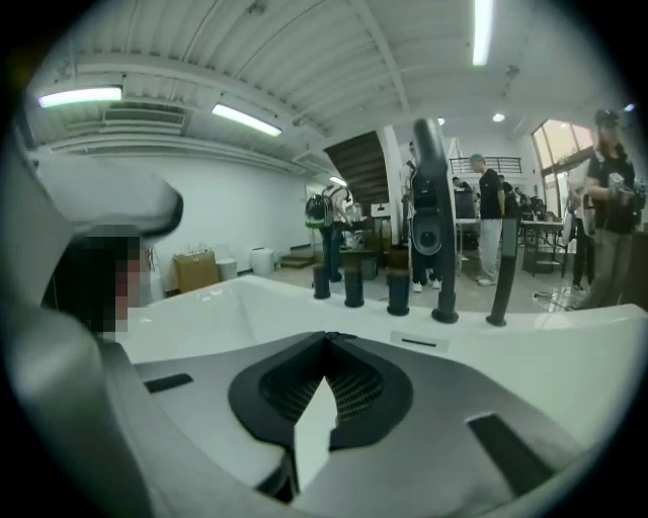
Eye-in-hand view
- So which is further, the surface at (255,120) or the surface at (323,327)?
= surface at (255,120)
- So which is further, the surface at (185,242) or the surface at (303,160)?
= surface at (303,160)
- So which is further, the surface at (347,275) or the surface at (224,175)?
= surface at (224,175)
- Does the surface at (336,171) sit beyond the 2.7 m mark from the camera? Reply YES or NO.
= YES
